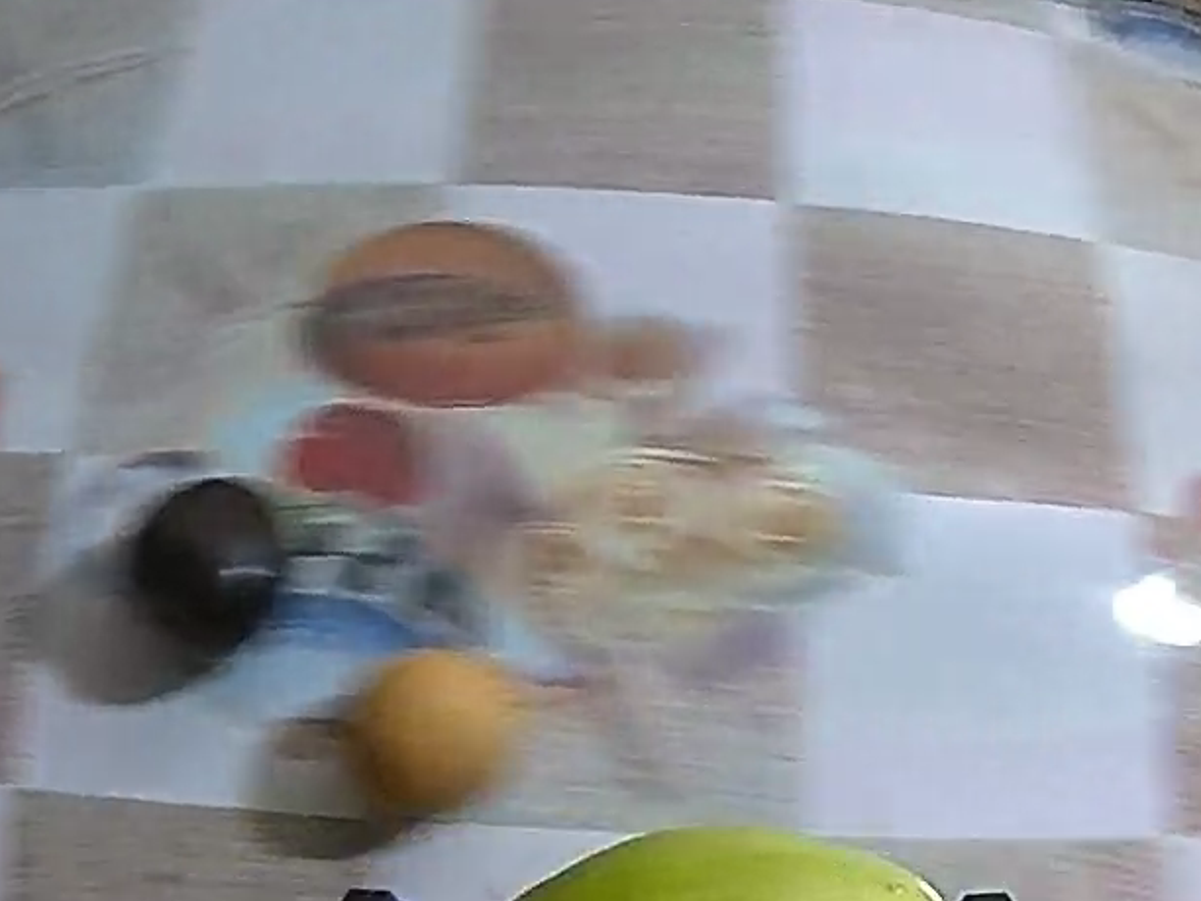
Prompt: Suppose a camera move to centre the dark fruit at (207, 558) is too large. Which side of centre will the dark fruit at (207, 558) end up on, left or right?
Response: Right

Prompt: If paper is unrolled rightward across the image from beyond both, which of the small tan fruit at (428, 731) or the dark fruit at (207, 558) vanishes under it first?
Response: The dark fruit

